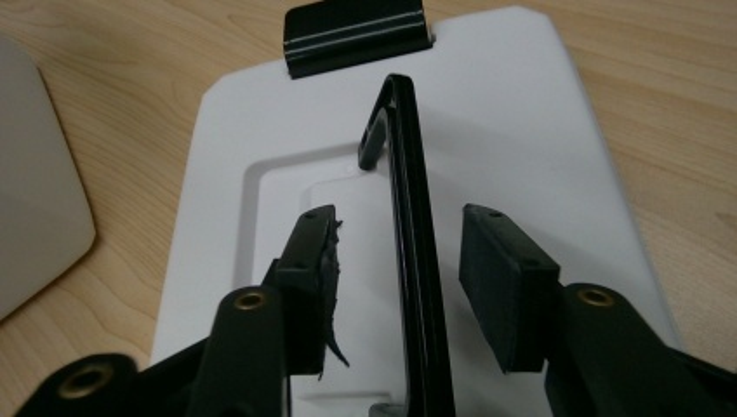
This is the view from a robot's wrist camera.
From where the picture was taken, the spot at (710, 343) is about 12.5 cm away.
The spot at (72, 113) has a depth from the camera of 26.1 cm.
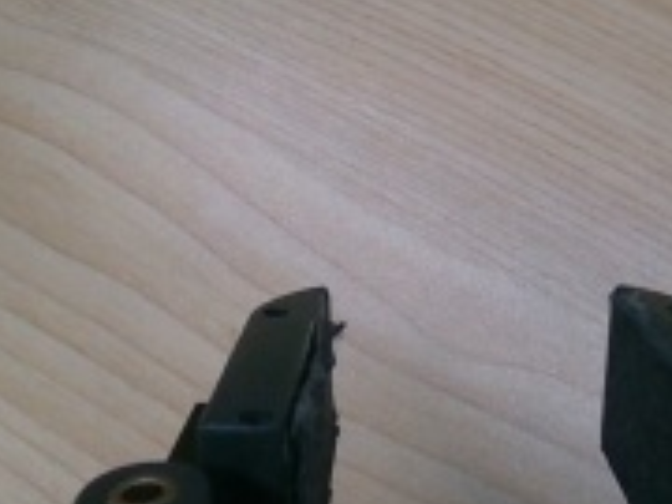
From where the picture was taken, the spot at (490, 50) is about 17.6 cm away.
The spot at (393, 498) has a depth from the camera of 13.5 cm.
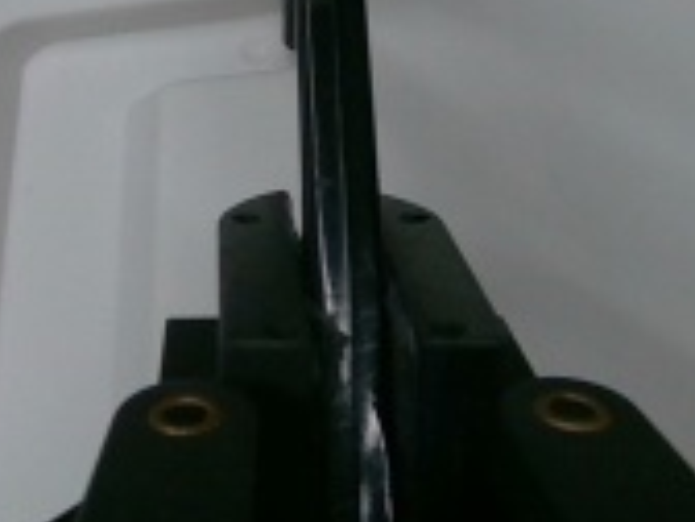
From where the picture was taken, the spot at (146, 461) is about 6.4 cm away.
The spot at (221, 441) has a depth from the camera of 6.7 cm.
